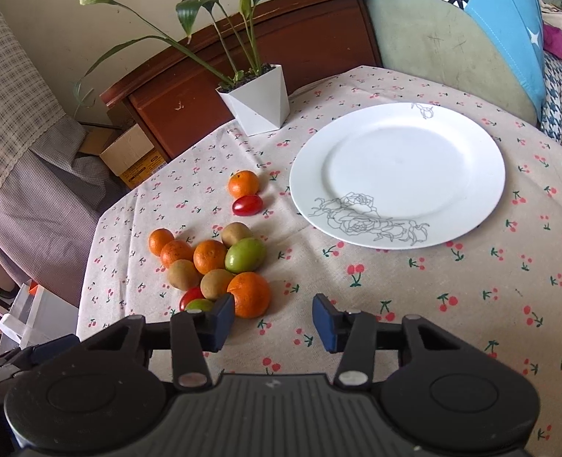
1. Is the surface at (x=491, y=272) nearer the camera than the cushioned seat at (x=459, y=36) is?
Yes
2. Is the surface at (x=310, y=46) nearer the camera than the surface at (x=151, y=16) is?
Yes
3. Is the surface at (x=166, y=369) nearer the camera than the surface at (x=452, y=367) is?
No
